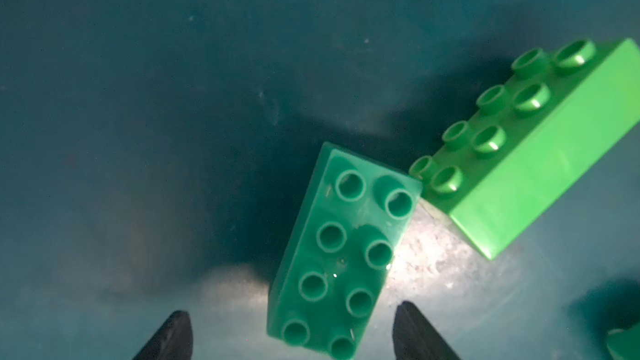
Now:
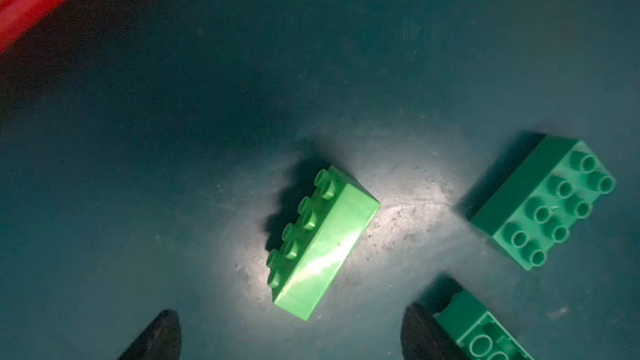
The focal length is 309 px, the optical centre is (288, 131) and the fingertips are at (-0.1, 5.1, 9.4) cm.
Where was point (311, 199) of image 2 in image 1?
[519, 81]
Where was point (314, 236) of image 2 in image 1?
[538, 123]
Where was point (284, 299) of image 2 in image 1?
[465, 212]
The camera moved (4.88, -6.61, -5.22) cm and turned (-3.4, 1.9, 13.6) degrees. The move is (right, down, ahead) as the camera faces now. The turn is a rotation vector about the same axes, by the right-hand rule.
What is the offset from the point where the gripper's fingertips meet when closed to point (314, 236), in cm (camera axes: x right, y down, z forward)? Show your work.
Match in image 1: (538, 123)
Lens distortion: small
With the camera's turn undone = (538, 123) rotated by (3.4, -1.9, -13.6) degrees = (513, 49)
Disparity in x = 513 - 314 = 199 px
Pixels from centre = 513 - 288 = 225 px
Depth = (focal length * move right - pixels from centre * move ahead) / disparity = (309 * 4.88 - 225 * (-5.22)) / 199 = (1507.92 - (-1174.5)) / 199 = 2682.42 / 199 = 13.5 cm
Right of the camera ≈ 1.1 cm
Down from the camera ≈ 4.3 cm
From the fingertips = (right, down, depth) - fingertips = (1.1, 4.3, 13.5) - (-0.1, 5.1, 9.4) = (1.2, -0.8, 4.1) cm
Between the fingers? no
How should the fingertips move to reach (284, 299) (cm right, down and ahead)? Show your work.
Match in image 1: (465, 212)
Lens distortion: small
With the camera's turn undone = (465, 212) rotated by (3.4, -1.9, -13.6) degrees = (462, 150)
Disparity in x = 462 - 284 = 178 px
Pixels from centre = 462 - 288 = 174 px
Depth = (focal length * move right - pixels from centre * move ahead) / disparity = (309 * 4.88 - 174 * (-5.22)) / 178 = (1507.92 - (-908.28)) / 178 = 2416.2 / 178 = 13.6 cm
Right of the camera ≈ -0.2 cm
Down from the camera ≈ 6.9 cm
From the fingertips = (right, down, depth) - fingertips = (-0.2, 6.9, 13.6) - (-0.1, 5.1, 9.4) = (-0.1, 1.8, 4.2) cm
Between the fingers? no
